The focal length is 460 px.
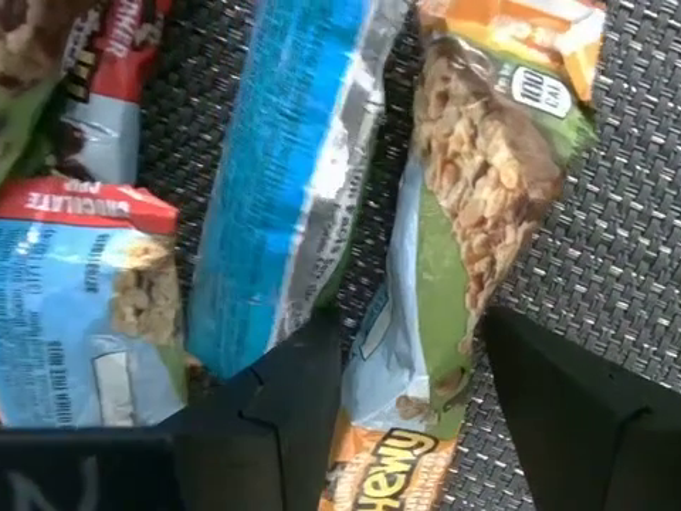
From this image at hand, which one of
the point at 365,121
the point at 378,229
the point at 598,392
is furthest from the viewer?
the point at 378,229

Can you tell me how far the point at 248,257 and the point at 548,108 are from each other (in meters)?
0.06

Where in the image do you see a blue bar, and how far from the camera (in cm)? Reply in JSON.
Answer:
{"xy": [292, 156], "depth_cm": 8.4}

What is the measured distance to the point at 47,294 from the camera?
3.20 inches

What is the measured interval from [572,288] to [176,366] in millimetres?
87

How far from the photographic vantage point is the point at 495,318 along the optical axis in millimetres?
96

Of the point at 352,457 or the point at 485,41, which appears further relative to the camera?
the point at 352,457

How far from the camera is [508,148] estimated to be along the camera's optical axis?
2.99 inches

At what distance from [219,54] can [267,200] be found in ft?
0.14

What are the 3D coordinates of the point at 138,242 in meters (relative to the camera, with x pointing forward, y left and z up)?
(0.083, 0.035, 0.002)

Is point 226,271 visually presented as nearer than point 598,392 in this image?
No

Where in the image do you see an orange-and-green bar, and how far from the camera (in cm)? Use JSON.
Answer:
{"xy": [477, 185], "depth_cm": 7.8}

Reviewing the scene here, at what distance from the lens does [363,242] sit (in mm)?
109

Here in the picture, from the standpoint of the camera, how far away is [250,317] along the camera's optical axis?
0.09m

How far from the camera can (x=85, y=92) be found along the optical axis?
0.300 feet

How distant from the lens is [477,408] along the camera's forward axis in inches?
4.45

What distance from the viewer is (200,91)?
0.360 ft

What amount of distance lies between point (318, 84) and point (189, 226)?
0.177 feet

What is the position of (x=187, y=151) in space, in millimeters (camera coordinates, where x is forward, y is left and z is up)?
(113, 36, 25)
